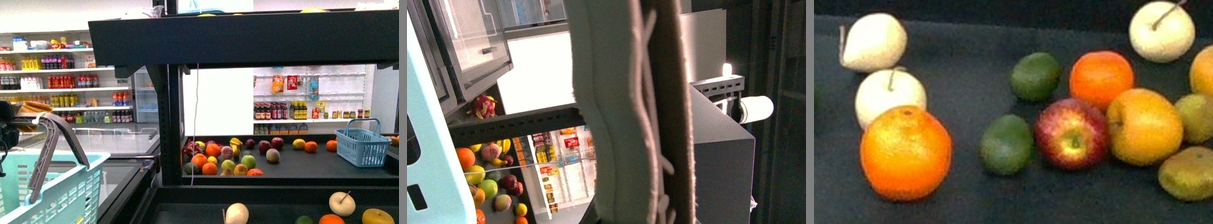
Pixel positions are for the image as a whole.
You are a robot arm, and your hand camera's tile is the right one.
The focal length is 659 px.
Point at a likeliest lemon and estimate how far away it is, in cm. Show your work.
Location: (1146, 127)
Edges: (1144, 89), (1144, 165)
Size in the image = 165 - 89 = 76 px
True size: about 8.7 cm
Distance = focal length * true size / size in the image = 659 * 8.7 / 76 = 75.4 cm
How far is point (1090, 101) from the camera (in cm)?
81.9
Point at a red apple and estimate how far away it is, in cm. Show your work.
Location: (1073, 134)
Edges: (1035, 134), (1108, 134)
Size in the image = 1108 - 1035 = 73 px
True size: about 8.0 cm
Distance = focal length * true size / size in the image = 659 * 8.0 / 73 = 72.2 cm
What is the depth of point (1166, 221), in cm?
68.7
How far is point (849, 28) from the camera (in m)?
1.066
